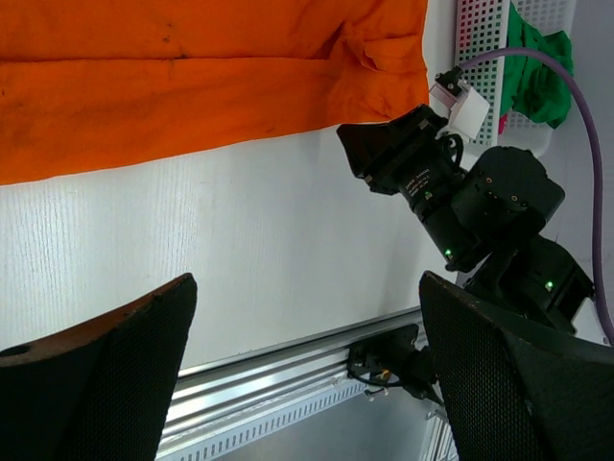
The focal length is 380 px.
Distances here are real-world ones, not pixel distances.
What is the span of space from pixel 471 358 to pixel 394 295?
634mm

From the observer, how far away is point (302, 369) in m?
0.597

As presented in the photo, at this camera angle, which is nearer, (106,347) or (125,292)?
(106,347)

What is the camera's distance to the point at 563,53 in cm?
68.8

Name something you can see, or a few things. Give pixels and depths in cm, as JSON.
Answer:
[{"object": "bare tabletop", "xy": [239, 251], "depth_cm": 46.9}, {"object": "orange t-shirt", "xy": [193, 77], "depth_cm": 37.2}, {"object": "basket", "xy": [484, 27], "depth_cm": 57.8}]

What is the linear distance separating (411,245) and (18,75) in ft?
2.002

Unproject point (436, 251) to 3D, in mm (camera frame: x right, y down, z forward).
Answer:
(264, 46, 769)

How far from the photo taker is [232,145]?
0.429 m

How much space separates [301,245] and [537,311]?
0.998 feet

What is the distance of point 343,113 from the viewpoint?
1.638 feet

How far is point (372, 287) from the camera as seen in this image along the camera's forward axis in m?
0.666

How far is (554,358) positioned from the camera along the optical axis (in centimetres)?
6.6

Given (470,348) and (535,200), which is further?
(535,200)

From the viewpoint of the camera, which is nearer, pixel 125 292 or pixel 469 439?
pixel 469 439

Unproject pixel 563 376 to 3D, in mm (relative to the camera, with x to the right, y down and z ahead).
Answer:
(44, 26, 63)

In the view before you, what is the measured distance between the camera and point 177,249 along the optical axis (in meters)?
0.417

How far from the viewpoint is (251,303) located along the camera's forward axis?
502 mm

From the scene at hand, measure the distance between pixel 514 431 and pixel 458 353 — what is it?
30mm
